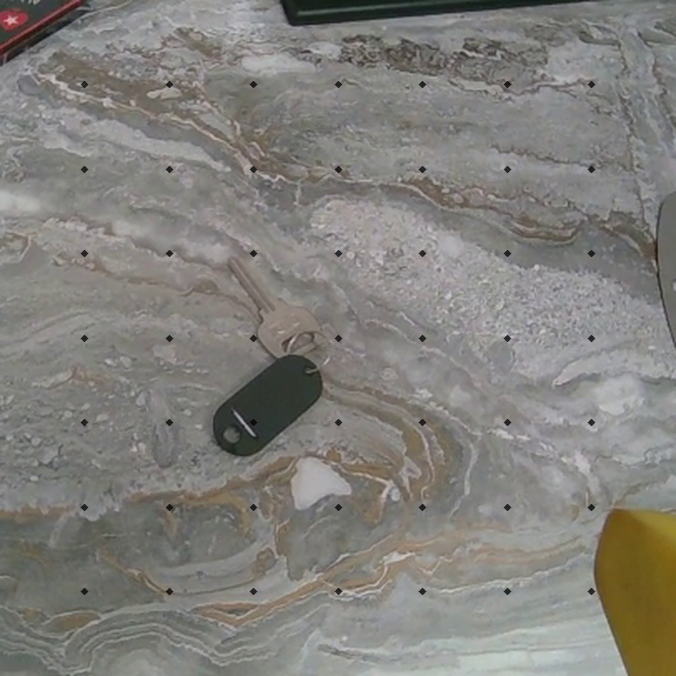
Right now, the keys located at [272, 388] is 15.7 cm from the gripper tips.
